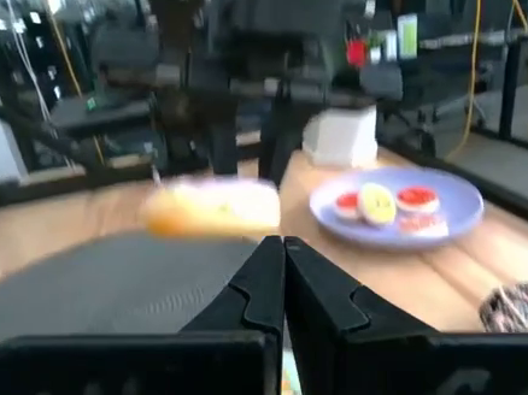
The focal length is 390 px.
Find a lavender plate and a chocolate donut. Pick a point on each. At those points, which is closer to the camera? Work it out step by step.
Lavender plate: at (461, 211), depth ≈ 44.6 cm
Chocolate donut: at (527, 307), depth ≈ 27.8 cm
Depths: 27.8 < 44.6
Closer to the camera: chocolate donut
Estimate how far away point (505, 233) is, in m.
0.418
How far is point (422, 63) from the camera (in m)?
2.492
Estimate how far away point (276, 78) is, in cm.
21.9
